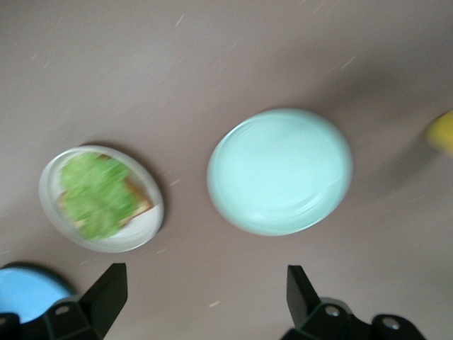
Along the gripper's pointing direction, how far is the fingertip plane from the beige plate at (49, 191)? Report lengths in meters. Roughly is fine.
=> 0.30 meters
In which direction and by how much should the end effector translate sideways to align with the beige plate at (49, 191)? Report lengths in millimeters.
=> left: 288 millimeters
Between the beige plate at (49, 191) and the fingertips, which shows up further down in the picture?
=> the fingertips
